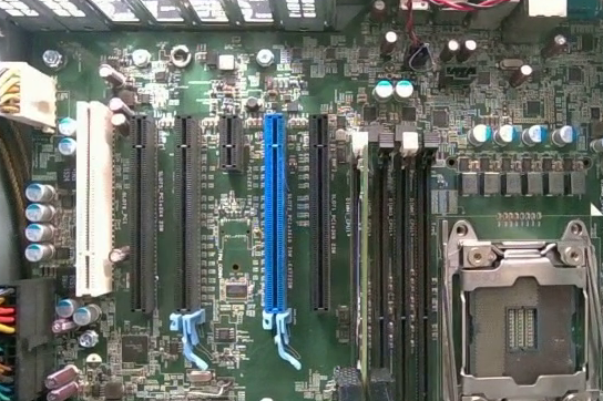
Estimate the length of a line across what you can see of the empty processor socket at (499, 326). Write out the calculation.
Real span ≈ 7.7 cm
Opposite edges: (441, 326), (599, 328)
Apparent span = √((599 - 441)² + (328 - 326)²) = 158 px
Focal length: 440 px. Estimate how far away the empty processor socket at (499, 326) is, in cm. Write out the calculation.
Distance = focal length × real span / apparent span = 440 × 7.7 / 158 = 21.4 cm
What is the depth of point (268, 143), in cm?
19.8
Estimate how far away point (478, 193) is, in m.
0.207
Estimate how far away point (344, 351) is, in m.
0.207
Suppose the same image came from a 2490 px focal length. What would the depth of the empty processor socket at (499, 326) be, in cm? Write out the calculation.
Distance = focal length × real span / apparent span = 2490 × 7.7 / 158 = 121.3 cm
